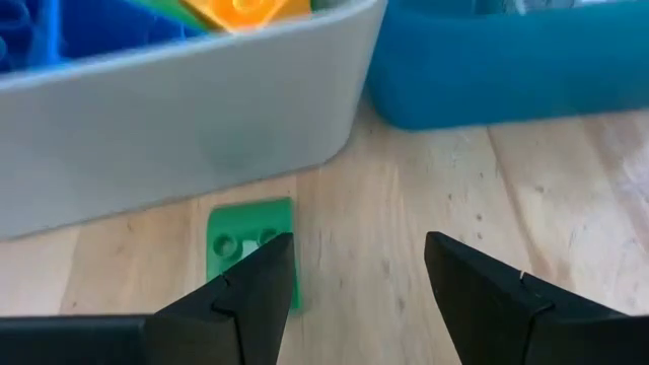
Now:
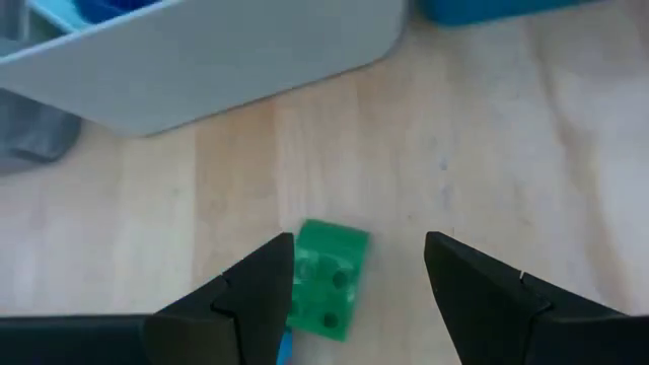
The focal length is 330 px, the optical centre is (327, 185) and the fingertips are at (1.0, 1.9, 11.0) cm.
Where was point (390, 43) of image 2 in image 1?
[339, 147]
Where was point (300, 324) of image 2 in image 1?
out of view
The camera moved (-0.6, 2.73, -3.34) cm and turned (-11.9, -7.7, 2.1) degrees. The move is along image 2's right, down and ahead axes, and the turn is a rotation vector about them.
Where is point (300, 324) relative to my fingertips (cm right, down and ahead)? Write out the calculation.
In image 1: out of view, so can't triangulate
Estimated depth ≈ 14.1 cm
Right of the camera = (x - centre x) * depth / focal length = (300 - 327) * 14.1 / 330 = -1.2 cm
Down from the camera = (y - centre y) * depth / focal length = (324 - 185) * 14.1 / 330 = 5.9 cm
Offset = (right, down, depth) - fingertips = (-1.2, 5.9, 14.1) - (1.0, 1.9, 11.0) = (-2.2, 4.0, 3.1) cm
Between the fingers? no
